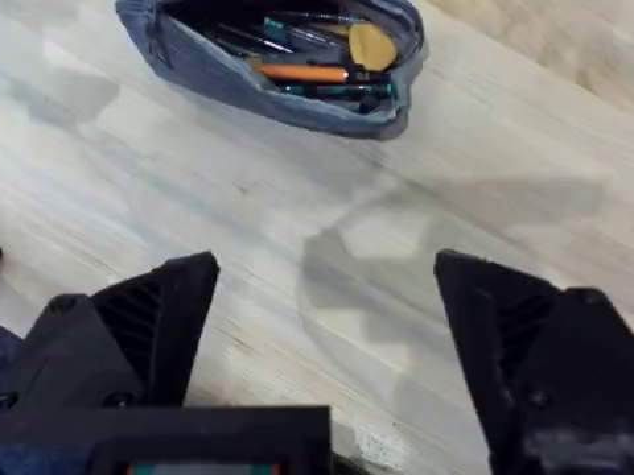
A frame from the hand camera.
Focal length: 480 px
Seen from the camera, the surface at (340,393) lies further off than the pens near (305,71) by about 7.6 centimeters.
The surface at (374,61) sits 37.0 centimeters from the camera.
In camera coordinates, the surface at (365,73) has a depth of 36.1 centimeters.
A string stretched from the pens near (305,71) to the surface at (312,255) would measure 15.6 centimeters.
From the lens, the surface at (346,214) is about 42.1 centimeters away.
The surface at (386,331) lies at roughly 42.8 centimeters from the camera.
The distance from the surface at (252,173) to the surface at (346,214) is 9.1 centimeters.
